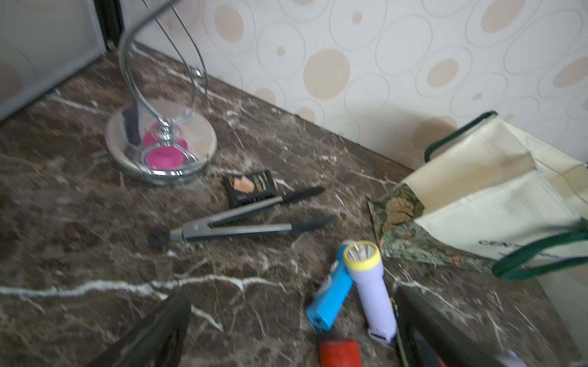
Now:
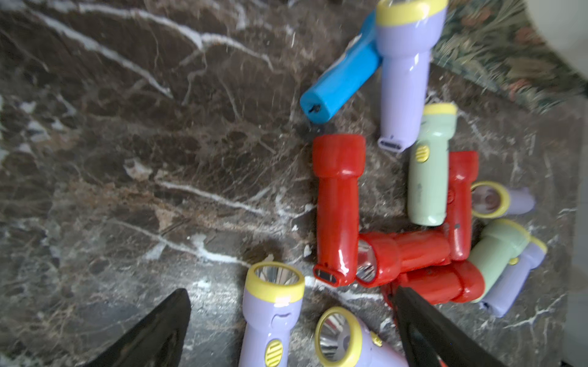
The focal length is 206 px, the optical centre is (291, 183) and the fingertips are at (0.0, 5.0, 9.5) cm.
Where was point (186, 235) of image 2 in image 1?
out of view
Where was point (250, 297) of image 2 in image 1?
out of view
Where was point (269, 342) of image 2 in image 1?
out of view
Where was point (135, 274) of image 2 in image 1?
out of view
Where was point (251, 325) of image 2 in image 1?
out of view
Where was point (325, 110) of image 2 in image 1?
[325, 323]
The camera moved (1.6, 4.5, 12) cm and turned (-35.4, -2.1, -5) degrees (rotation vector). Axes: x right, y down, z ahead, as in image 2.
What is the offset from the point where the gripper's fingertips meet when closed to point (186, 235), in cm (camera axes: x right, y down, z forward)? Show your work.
Same point in image 1: out of view, so can't triangulate
Estimated depth ≈ 15.6 cm
Right of the camera ≈ -8.0 cm
Down from the camera ≈ 3.7 cm
From the fingertips = (right, down, depth) - fingertips = (-8.0, 3.7, 15.6) - (0.0, 5.0, 9.5) = (-8.0, -1.3, 6.1) cm
Between the fingers? no
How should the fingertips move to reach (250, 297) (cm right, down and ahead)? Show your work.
Same point in image 1: out of view, so can't triangulate
Estimated depth ≈ 14.4 cm
Right of the camera ≈ -2.8 cm
Down from the camera ≈ 7.5 cm
From the fingertips = (right, down, depth) - fingertips = (-2.8, 7.5, 14.4) - (0.0, 5.0, 9.5) = (-2.8, 2.5, 4.9) cm
Between the fingers? no
